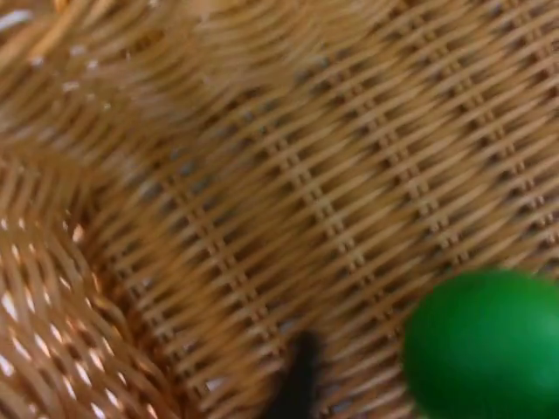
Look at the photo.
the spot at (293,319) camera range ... 0.143 meters
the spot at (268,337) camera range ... 0.143 meters
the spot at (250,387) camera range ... 0.142 meters
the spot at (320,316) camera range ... 0.144 meters
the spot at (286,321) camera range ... 0.143 meters
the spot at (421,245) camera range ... 0.145 meters
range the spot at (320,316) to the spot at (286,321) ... 0.009 meters
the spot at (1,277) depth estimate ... 0.120 meters
